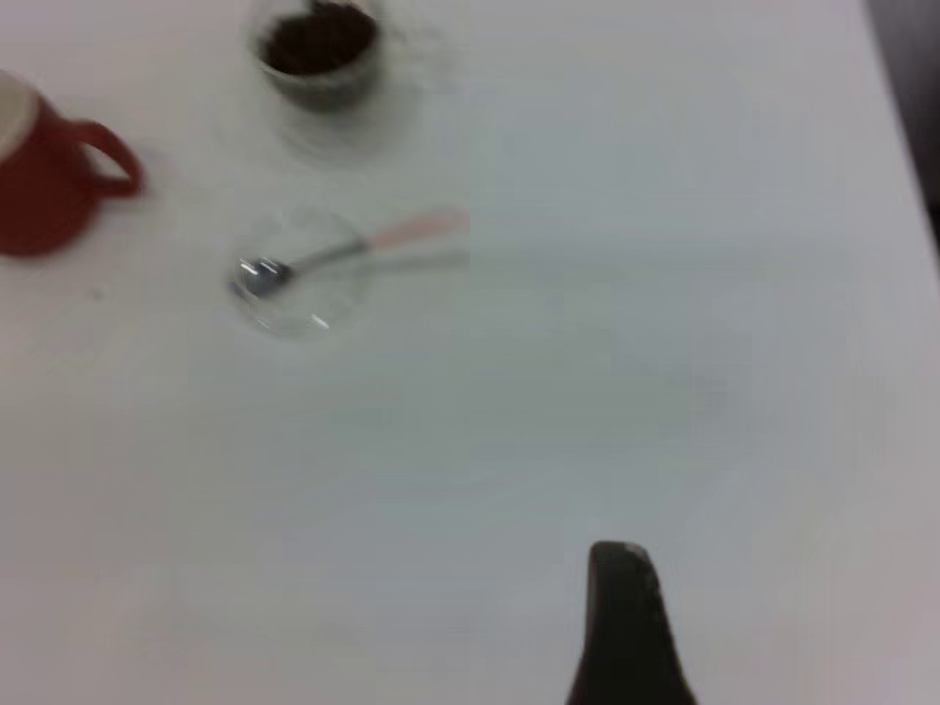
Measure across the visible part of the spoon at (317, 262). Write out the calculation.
True size ~ 14.0 cm
Edges: (237, 283), (455, 227)
Size in the image = sqrt((455 - 237)**2 + (283 - 227)**2) = 225 px
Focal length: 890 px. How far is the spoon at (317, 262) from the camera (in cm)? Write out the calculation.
Depth = focal length * true size / size in the image = 890 * 14.0 / 225 = 55.4 cm
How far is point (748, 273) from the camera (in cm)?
53.4
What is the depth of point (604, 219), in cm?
55.8
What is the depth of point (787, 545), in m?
0.464
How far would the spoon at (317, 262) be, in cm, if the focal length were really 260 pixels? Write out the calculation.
Depth = focal length * true size / size in the image = 260 * 14.0 / 225 = 16.2 cm
